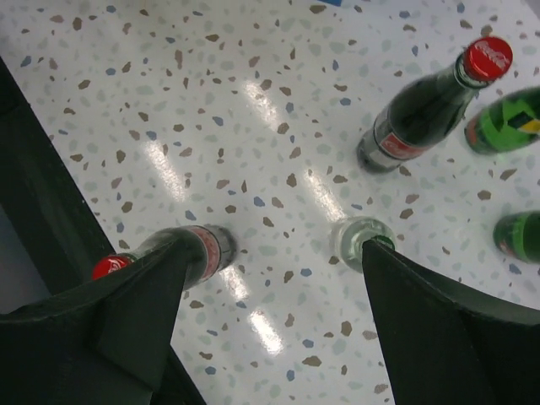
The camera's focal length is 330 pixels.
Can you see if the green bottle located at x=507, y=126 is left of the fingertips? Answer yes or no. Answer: no
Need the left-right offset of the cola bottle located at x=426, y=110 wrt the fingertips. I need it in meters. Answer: right: 0.121
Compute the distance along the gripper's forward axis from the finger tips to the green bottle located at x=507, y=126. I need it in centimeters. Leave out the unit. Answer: 23.3
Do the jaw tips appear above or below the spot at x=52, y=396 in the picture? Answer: above
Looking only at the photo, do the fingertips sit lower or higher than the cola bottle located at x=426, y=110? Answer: lower
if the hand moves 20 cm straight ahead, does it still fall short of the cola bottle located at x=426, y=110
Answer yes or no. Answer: no
